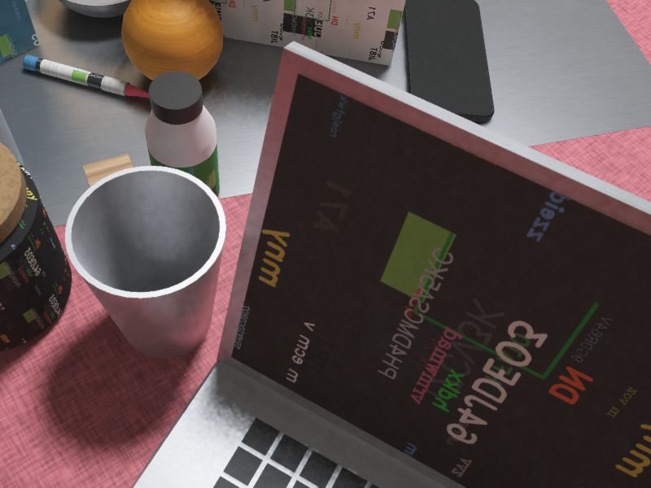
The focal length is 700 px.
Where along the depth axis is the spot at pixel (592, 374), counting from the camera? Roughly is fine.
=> Roughly 31 centimetres
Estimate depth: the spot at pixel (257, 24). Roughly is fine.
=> Roughly 57 centimetres
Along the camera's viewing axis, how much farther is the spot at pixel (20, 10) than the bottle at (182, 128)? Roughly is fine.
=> Roughly 12 centimetres
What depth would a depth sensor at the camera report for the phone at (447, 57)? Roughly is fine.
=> Roughly 59 centimetres
